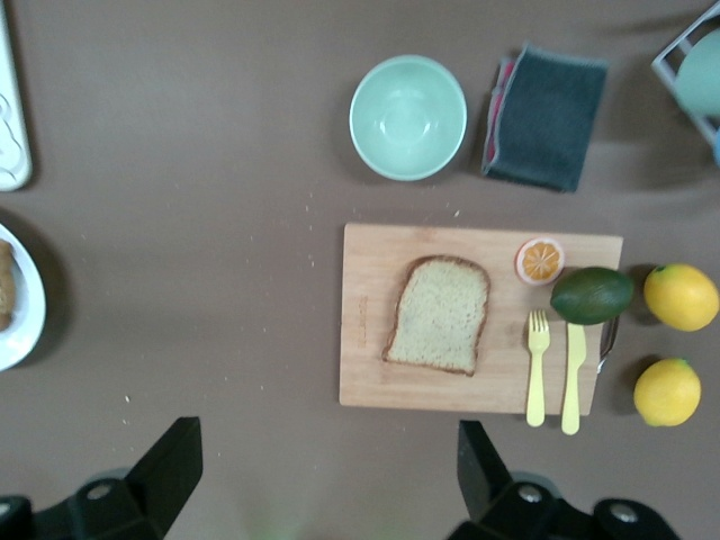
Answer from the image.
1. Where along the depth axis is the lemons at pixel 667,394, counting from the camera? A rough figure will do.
52 centimeters
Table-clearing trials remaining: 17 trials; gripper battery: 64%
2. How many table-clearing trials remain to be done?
There are 17 table-clearing trials remaining.
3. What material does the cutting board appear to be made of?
The cutting board appears to be made of wood.
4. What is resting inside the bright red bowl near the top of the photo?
The bowl near the top is pale turquoise rather than bright red, and it appears to be empty.
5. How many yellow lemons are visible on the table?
Two lemons
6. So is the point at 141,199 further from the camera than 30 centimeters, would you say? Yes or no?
yes
